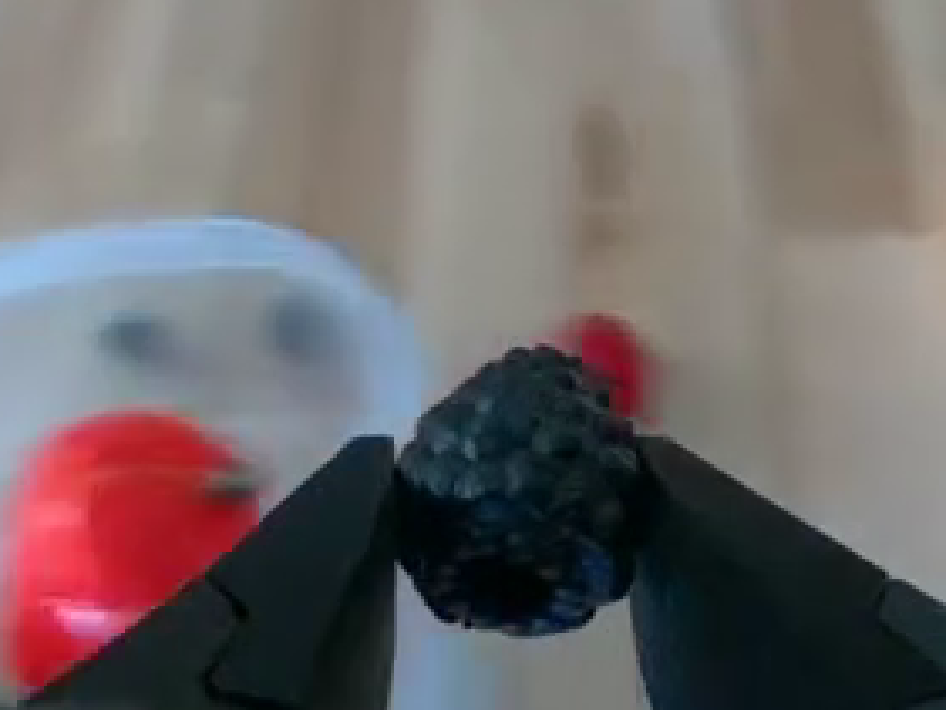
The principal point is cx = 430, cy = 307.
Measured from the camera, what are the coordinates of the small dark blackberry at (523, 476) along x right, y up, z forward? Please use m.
(0.008, -0.015, 0.095)

